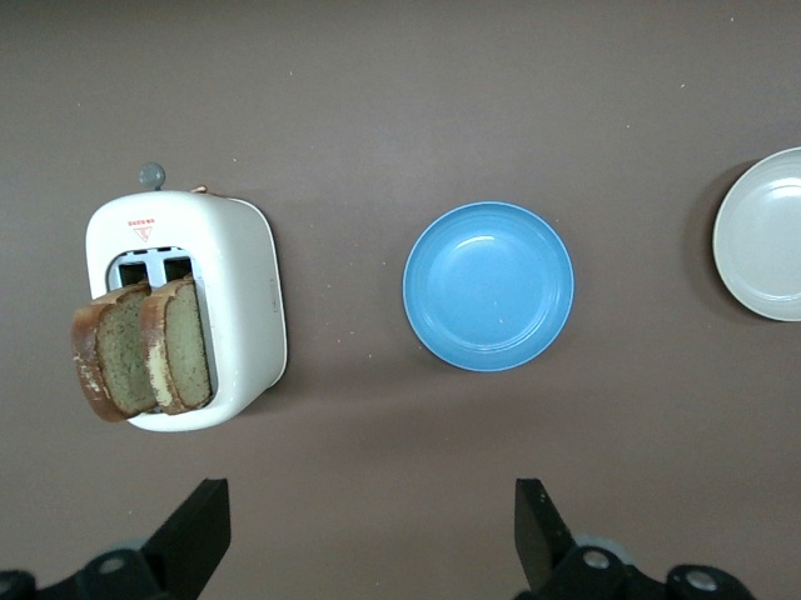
Give your best guess for how wide the blue plate at (488, 275) is. In centimetres, please.
19.7 cm.
What's the distance from my viewpoint to the bread slice at (107, 344), in centimetres?
37.3 cm.
what depth is the blue plate at (488, 275) at
In centimetres, please.
57.8 cm.
